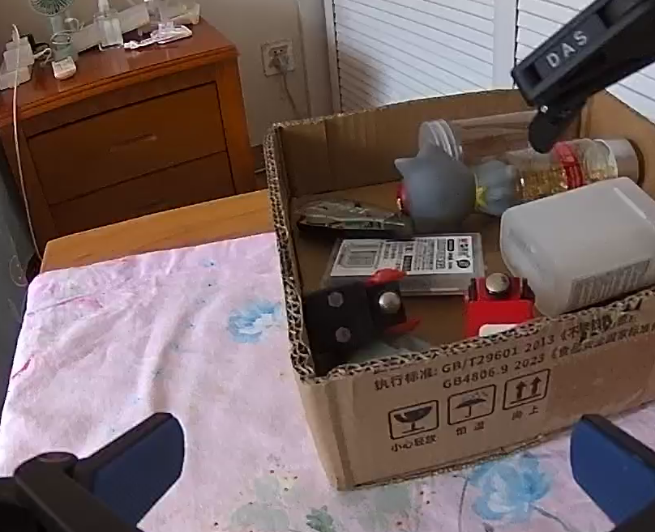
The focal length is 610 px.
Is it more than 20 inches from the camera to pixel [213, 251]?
no
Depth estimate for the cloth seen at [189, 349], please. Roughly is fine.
13 inches
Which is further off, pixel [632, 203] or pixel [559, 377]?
pixel [632, 203]
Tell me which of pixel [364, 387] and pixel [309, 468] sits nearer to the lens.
pixel [364, 387]
